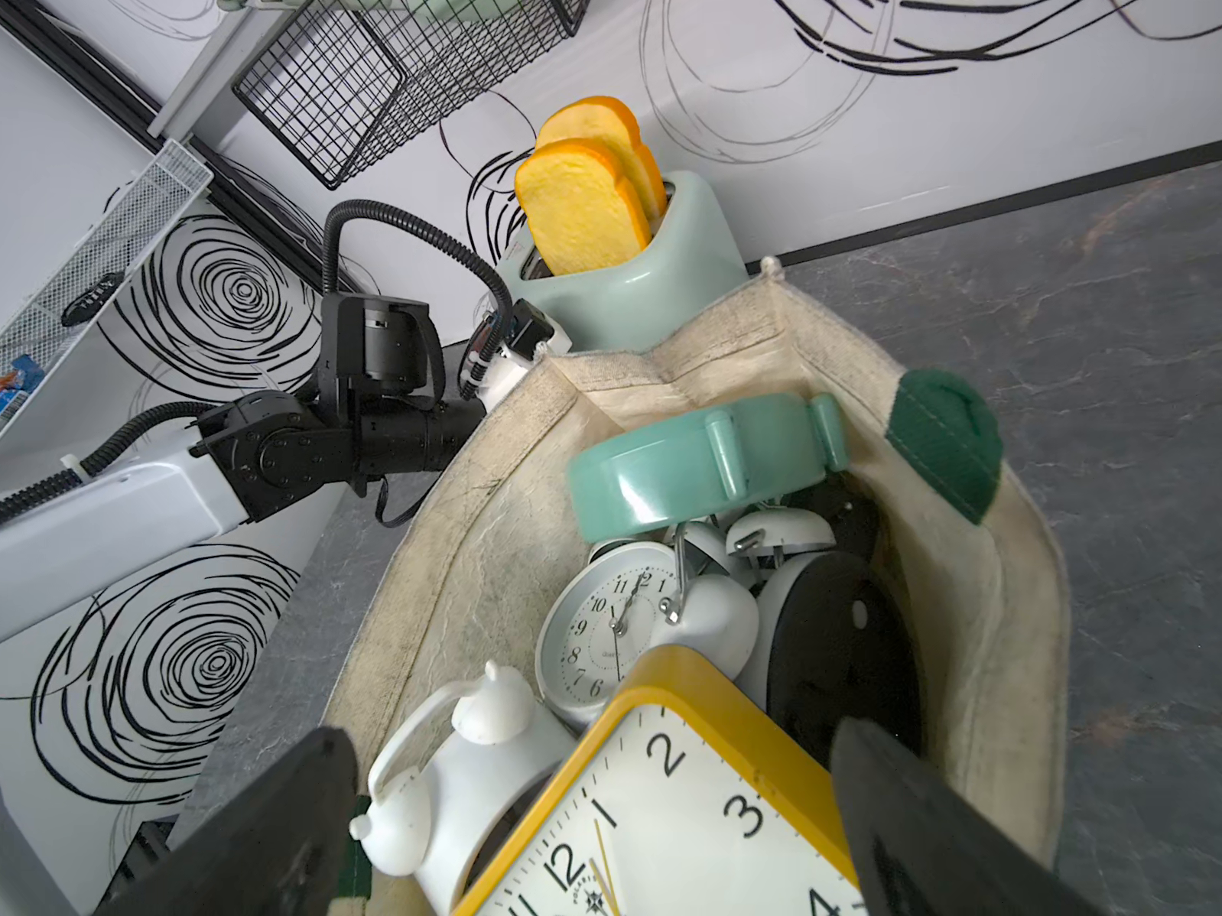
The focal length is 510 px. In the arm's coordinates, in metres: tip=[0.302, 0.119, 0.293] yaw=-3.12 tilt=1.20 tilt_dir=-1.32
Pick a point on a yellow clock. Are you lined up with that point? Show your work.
Yellow clock: at (693, 800)
Going straight down, the gripper lands at: (741, 805)
Gap right in the picture: about -0.014 m
Gap up in the picture: about 0.002 m
Picture right, in the arm's axes = (cos(yaw), sin(yaw)) = (cos(-3.12), sin(-3.12)) = (-1.000, -0.022)
Picture up, in the arm's axes = (-sin(yaw), cos(yaw)) = (0.022, -1.000)
Move = gap right * picture right + gap up * picture up = -0.014 * (-1.000, -0.022) + 0.002 * (0.022, -1.000) = (0.014, -0.002) m
Target = tip + move = (0.302, 0.119) + (0.014, -0.002) = (0.316, 0.117) m
Length of the move = sqrt(0.014^2 + (-0.002)^2) = 0.014 m
Lined up (within 0.02 m)? 0.014 < 0.02, so yes
